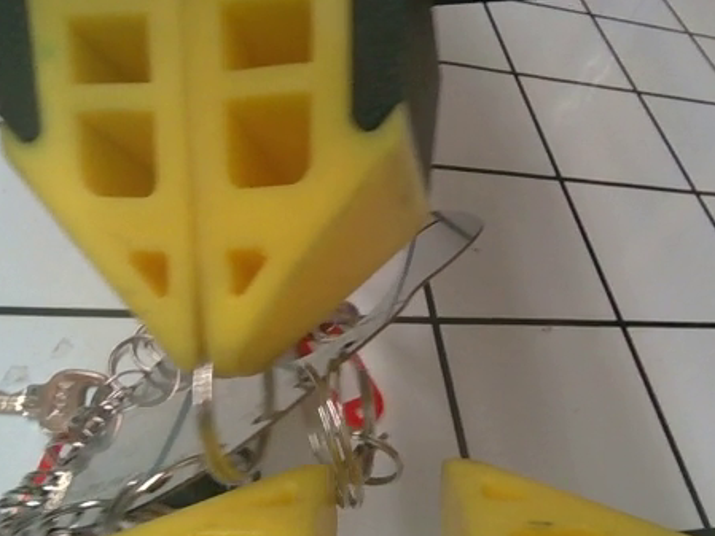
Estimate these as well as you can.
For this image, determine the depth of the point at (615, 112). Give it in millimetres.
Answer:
425 millimetres
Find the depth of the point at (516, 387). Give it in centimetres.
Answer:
26.9 centimetres
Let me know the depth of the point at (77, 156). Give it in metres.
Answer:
0.076 metres
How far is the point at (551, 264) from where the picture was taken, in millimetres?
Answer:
320 millimetres
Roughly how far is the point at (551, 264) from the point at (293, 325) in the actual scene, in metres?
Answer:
0.260 metres
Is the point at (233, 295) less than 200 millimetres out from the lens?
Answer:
Yes
